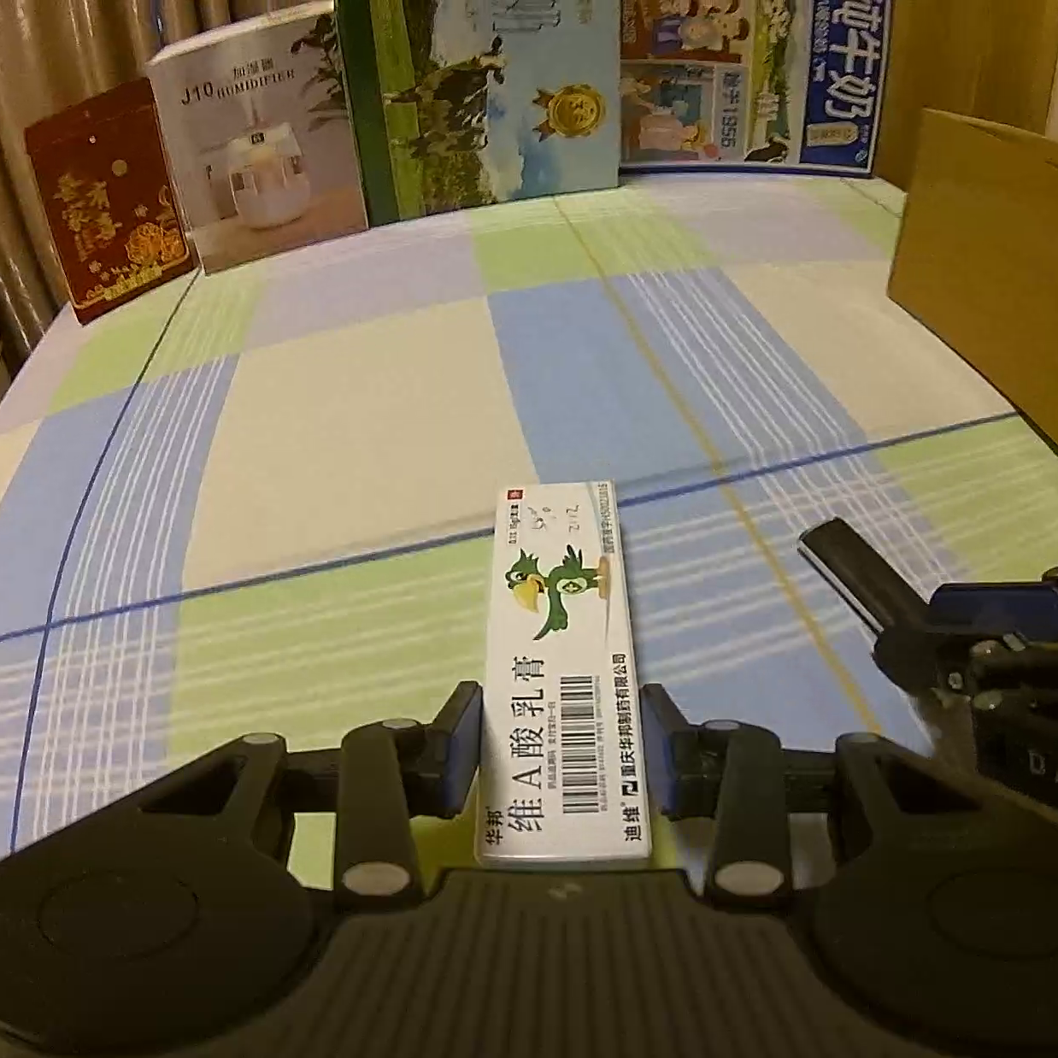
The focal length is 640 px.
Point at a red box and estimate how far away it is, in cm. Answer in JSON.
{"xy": [111, 197], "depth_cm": 32.8}
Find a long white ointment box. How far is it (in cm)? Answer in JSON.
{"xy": [564, 667], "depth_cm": 17.1}
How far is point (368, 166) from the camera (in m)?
0.390
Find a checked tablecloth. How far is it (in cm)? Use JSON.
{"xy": [342, 428], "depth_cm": 27.2}
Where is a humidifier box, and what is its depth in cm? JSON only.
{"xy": [265, 146], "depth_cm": 34.8}
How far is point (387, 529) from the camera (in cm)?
23.3
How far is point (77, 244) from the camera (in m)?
0.332
